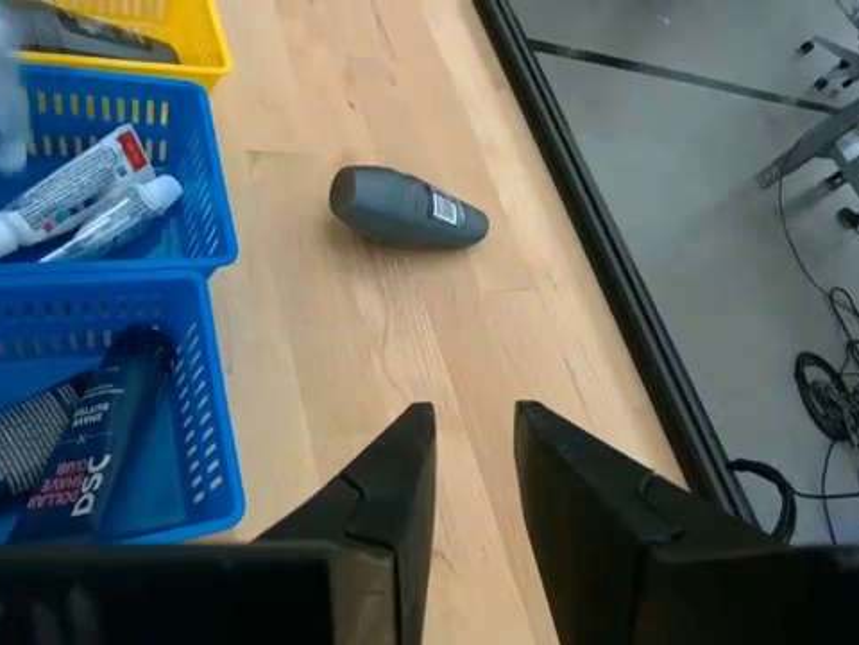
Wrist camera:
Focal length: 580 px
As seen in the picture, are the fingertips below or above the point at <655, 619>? Above.
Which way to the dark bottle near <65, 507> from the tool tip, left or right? left
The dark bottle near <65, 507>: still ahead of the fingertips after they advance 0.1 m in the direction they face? No.
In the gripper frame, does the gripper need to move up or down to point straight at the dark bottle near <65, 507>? down
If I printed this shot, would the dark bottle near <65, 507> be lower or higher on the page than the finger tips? Lower.
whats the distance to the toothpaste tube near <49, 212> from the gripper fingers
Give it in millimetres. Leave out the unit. 262
